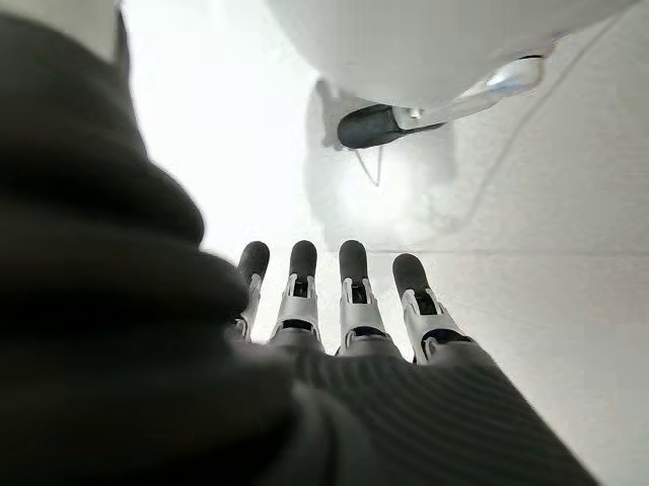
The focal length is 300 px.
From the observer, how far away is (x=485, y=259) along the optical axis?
0.353 meters

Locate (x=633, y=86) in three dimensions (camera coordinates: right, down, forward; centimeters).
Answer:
(34.2, -16.3, 29.5)

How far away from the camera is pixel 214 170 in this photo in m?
0.403

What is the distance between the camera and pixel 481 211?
0.346m

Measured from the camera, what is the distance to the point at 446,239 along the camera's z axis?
1.181 feet

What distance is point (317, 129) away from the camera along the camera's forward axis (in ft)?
1.244

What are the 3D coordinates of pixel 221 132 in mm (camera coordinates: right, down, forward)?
(-103, -149, 396)

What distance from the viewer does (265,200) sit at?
399mm

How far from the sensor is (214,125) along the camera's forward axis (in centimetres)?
39.6

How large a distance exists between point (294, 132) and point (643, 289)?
1.456 feet

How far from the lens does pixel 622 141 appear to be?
31.1cm

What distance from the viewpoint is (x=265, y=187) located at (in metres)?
0.398

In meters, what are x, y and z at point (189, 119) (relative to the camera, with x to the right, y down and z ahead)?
(-0.147, -0.167, 0.400)
